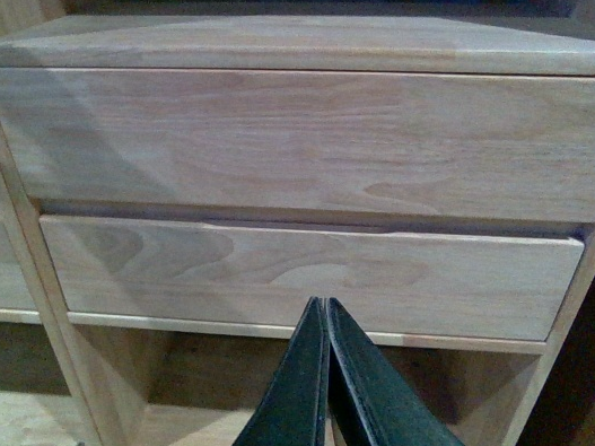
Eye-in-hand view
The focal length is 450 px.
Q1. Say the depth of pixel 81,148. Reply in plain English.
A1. The depth of pixel 81,148 is 40.5 centimeters.

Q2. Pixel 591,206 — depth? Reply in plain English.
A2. The distance between the camera and pixel 591,206 comes out to 40.1 centimeters.

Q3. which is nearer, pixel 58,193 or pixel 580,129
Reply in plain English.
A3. Pixel 58,193 and pixel 580,129 differ in depth, and the closer of them is pixel 580,129.

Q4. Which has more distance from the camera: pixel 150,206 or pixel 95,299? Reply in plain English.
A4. In terms of distance to the camera, between pixel 95,299 and pixel 150,206 the larger belongs to pixel 95,299.

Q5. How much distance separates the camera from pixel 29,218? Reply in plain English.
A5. The distance between the camera and pixel 29,218 comes out to 46.0 centimeters.

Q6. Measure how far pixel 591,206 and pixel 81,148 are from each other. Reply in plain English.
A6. Taking depth into account, pixel 591,206 and pixel 81,148 are 46.1 centimeters apart.

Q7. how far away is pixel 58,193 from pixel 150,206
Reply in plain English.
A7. Measured in 3D, the distance from pixel 150,206 to pixel 58,193 is 9.2 centimeters.

